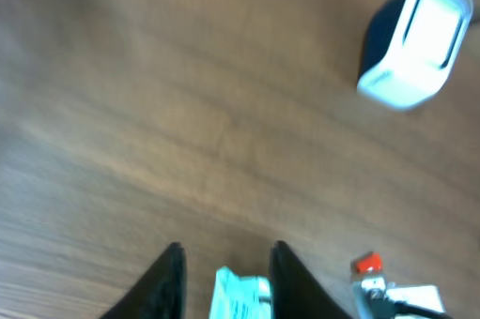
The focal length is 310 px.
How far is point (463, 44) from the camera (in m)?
0.480
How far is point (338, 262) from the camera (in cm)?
32.5
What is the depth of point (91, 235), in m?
0.249
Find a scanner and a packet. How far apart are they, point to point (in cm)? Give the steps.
Scanner: pixel (417, 42), depth ≈ 33.9 cm
Packet: pixel (243, 298), depth ≈ 25.8 cm
Gap across the image ≈ 31.7 cm
Depth gap = 33.9 - 25.8 = 8.1 cm
Straight-line distance = √(gap across the image² + depth gap²) = √(31.7² + 8.1²) = 32.7 cm
